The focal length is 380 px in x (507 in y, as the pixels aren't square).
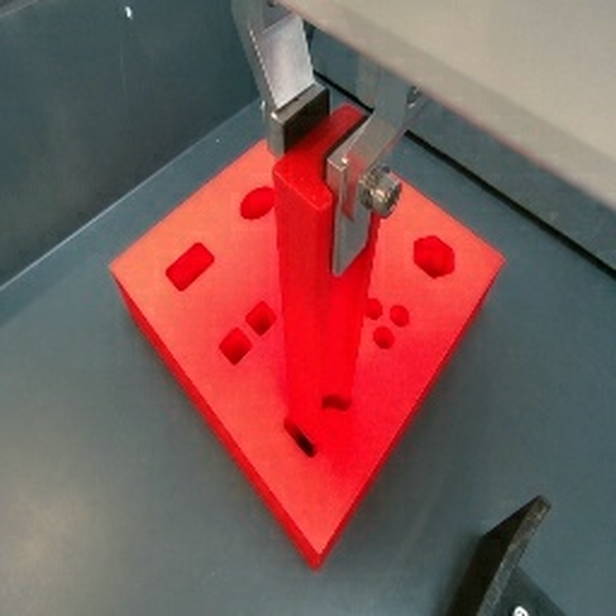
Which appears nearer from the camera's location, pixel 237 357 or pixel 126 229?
pixel 237 357

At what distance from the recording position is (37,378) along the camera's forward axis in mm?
307

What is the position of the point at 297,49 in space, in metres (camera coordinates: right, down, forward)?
(-0.001, -0.063, 0.121)

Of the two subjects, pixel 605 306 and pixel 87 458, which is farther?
pixel 605 306

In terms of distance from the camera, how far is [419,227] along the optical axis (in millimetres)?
318

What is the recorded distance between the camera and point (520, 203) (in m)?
0.393

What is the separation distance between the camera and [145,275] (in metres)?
0.291

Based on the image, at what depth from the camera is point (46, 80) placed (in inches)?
12.81

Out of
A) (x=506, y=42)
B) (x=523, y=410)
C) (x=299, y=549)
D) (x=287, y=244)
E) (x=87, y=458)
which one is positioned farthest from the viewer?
(x=523, y=410)

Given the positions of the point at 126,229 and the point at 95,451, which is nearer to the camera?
the point at 95,451

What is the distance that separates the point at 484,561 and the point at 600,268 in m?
0.272

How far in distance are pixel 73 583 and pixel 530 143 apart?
301 mm

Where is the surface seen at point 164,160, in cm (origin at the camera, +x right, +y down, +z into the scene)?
(-15.5, -12.6, 42.5)

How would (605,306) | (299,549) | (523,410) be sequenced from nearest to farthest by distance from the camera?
1. (299,549)
2. (523,410)
3. (605,306)

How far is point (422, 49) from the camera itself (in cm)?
7.2

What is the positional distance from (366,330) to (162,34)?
30.9 cm

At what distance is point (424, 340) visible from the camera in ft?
0.880

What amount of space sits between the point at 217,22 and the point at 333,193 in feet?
1.221

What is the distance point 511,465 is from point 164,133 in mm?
410

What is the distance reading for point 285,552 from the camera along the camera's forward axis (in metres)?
0.251

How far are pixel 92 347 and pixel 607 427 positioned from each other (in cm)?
42.3

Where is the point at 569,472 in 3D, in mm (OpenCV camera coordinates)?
(199, 92, 276)

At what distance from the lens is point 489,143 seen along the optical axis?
1.319 ft
